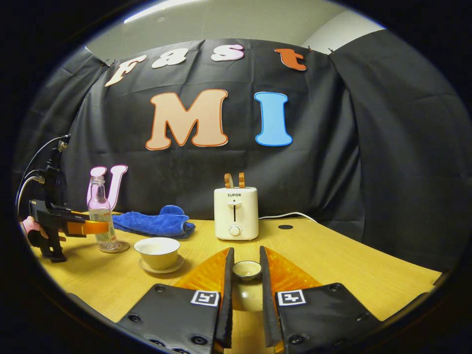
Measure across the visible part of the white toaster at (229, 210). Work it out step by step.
Physical size ~ 12.4 cm
Edge pixels: (214, 210), (257, 210)
Size in the image = 257 - 214 = 43 px
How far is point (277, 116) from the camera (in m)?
0.669
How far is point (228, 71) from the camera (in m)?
0.663
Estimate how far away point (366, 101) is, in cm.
51.7
